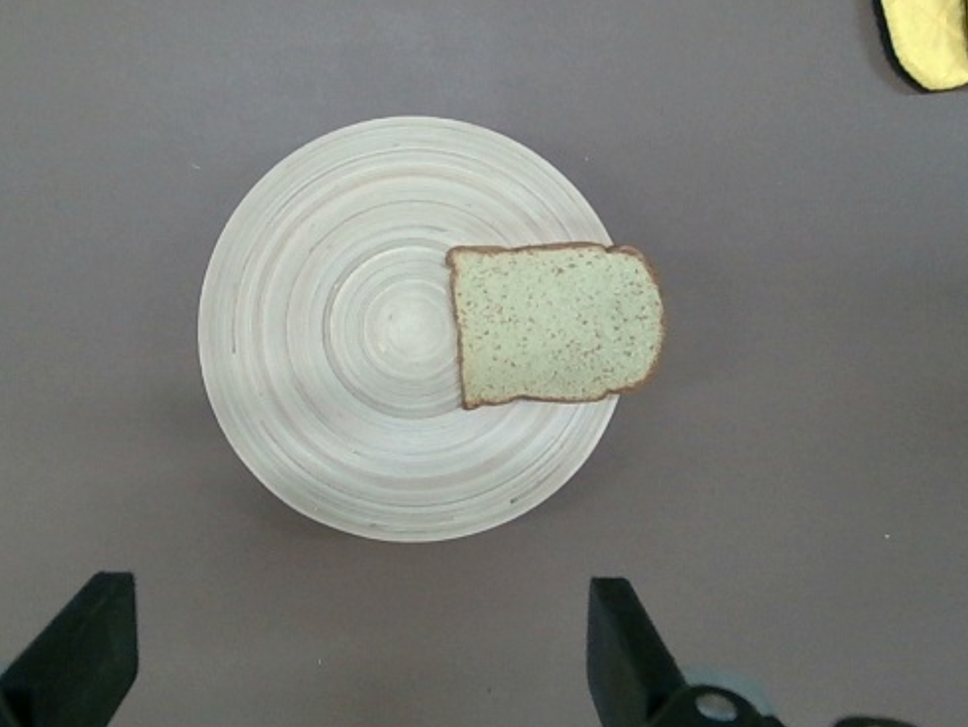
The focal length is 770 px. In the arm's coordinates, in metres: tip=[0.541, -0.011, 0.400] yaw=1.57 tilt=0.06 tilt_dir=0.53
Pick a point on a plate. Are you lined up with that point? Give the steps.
Plate: pixel (325, 327)
Where the gripper would land: (382, 309)
Gap right in the image ≈ -0.041 m
Gap up in the image ≈ -0.011 m
Image right, in the arm's axes = (cos(yaw), sin(yaw)) = (cos(1.57), sin(1.57)) = (0.001, 1.000)
Image up, in the arm's axes = (-sin(yaw), cos(yaw)) = (-1.000, 0.001)
Move = gap right * image right + gap up * image up = -0.041 * (0.001, 1.000) + (-0.011) * (-1.000, 0.001) = (0.011, -0.041) m
Target = tip + move = (0.541, -0.011) + (0.011, -0.041) = (0.552, -0.052) m
Length of the move = sqrt(0.011^2 + (-0.041)^2) = 0.042 m
Lined up (within 0.02 m)? 0.042 >= 0.02, so no
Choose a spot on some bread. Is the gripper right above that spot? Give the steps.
Bread: pixel (559, 321)
Where the gripper would land: (382, 309)
Gap right in the image ≈ 0.121 m
Gap up in the image ≈ -0.005 m
Image right, in the arm's axes = (cos(yaw), sin(yaw)) = (cos(1.57), sin(1.57)) = (0.001, 1.000)
Image up, in the arm's axes = (-sin(yaw), cos(yaw)) = (-1.000, 0.001)
Move = gap right * image right + gap up * image up = 0.121 * (0.001, 1.000) + (-0.005) * (-1.000, 0.001) = (0.005, 0.121) m
Target = tip + move = (0.541, -0.011) + (0.005, 0.121) = (0.546, 0.110) m
Length of the move = sqrt(0.005^2 + 0.121^2) = 0.121 m
Lined up (within 0.02 m)? 0.121 >= 0.02, so no
